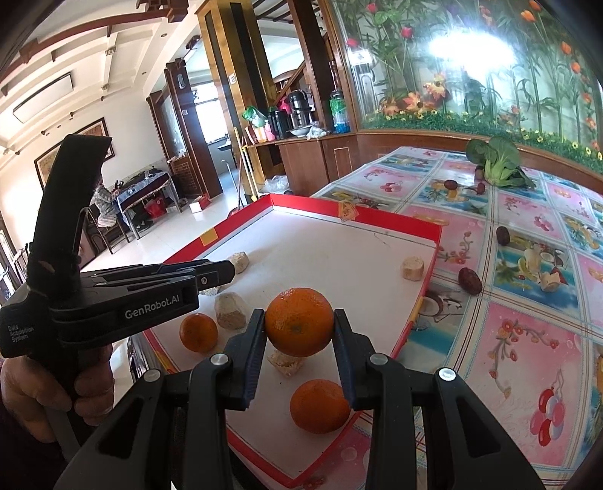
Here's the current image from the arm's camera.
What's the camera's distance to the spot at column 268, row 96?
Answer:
1.81 m, roughly.
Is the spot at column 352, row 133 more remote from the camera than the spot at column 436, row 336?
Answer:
yes
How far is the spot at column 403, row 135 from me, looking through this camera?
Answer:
1.12 m or so.
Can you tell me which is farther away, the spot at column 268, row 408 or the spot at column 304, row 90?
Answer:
The spot at column 304, row 90, I'd say.
